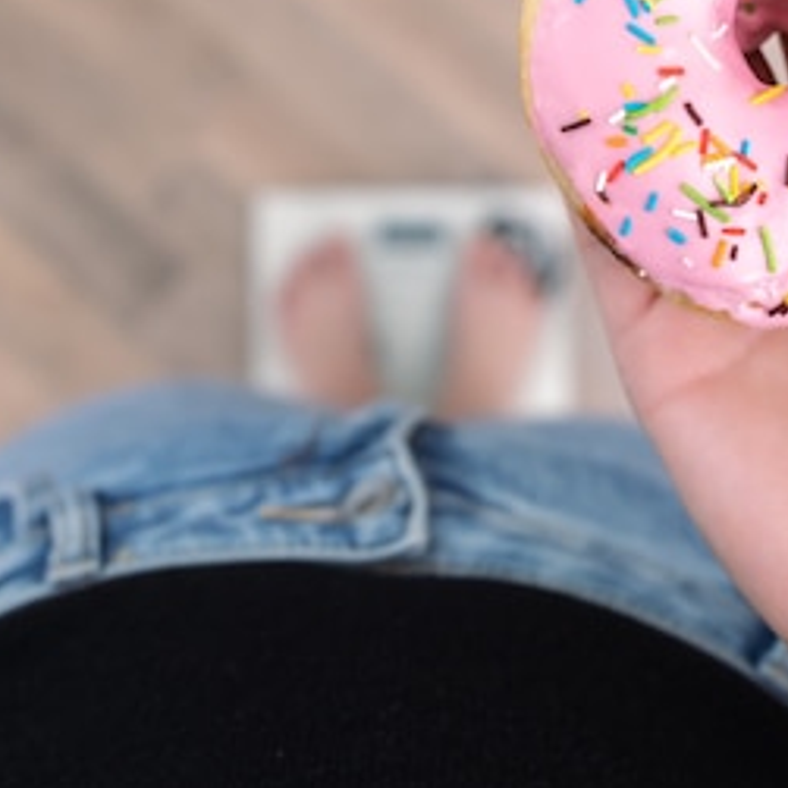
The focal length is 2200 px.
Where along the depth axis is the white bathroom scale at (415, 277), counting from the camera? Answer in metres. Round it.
2.05 metres

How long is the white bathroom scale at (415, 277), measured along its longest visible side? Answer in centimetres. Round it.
30 centimetres

